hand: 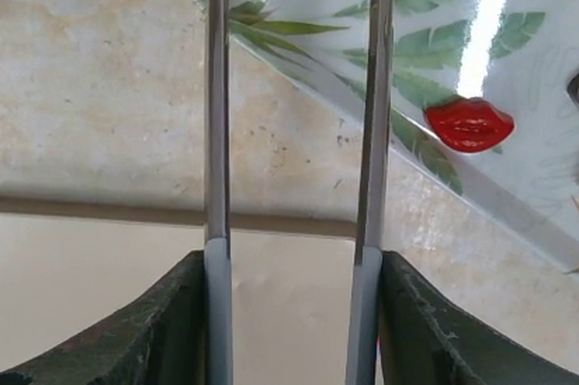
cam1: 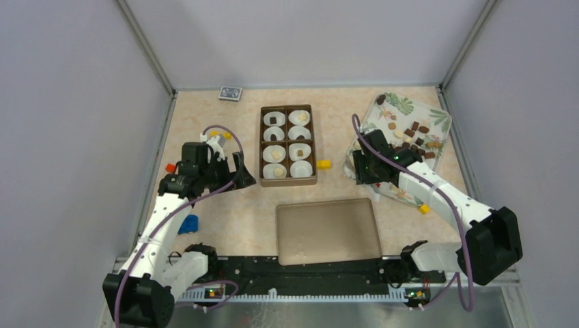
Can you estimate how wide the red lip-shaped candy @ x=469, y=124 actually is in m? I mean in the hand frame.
0.020

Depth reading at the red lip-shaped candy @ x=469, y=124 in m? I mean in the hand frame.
0.226

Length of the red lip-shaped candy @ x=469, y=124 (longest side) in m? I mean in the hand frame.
0.031

